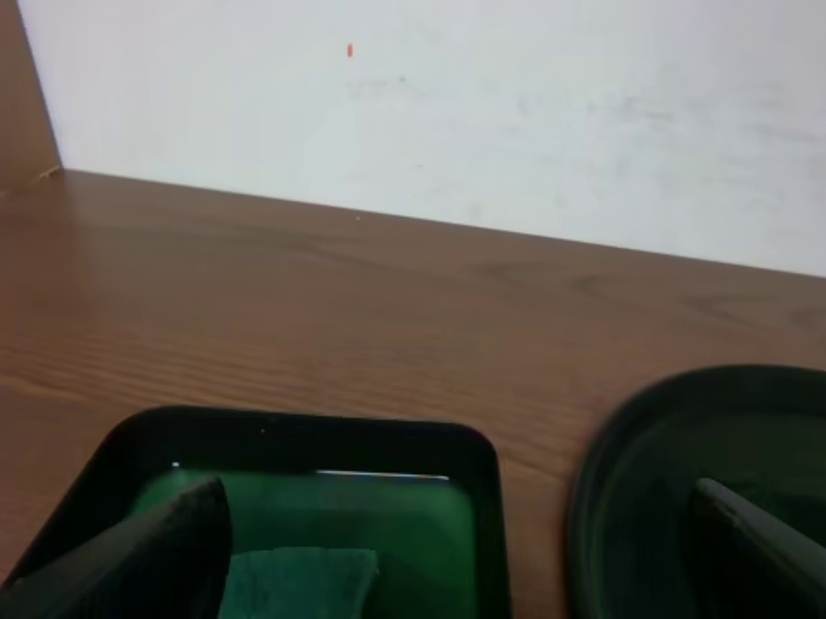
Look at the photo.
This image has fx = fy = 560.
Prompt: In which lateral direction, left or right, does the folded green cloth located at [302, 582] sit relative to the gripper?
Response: Left

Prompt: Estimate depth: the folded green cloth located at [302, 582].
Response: 23.9 centimeters

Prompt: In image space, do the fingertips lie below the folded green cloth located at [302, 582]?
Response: No

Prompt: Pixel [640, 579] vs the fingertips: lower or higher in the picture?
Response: Lower

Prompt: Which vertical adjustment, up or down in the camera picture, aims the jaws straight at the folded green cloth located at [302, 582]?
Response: Down

